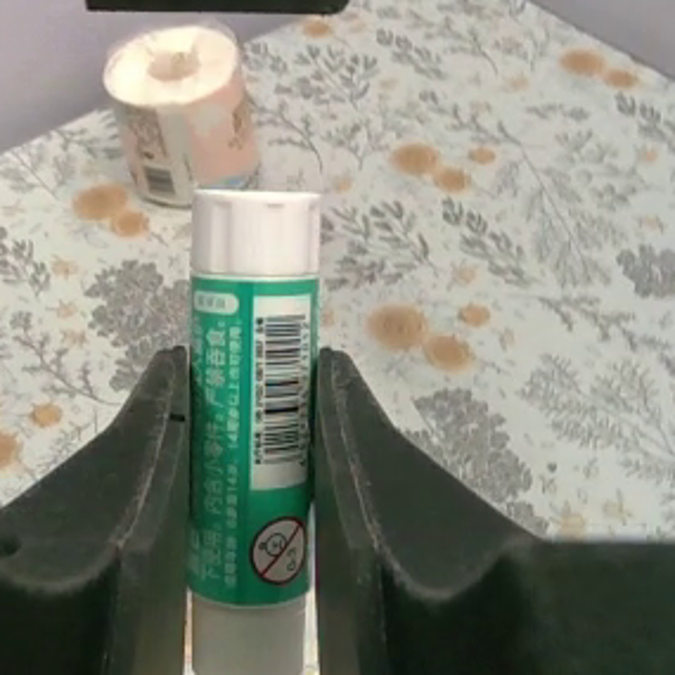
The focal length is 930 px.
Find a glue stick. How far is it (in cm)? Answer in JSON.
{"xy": [254, 235], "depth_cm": 13.1}
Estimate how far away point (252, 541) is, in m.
0.13
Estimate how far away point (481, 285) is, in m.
0.67
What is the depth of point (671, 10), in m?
0.82
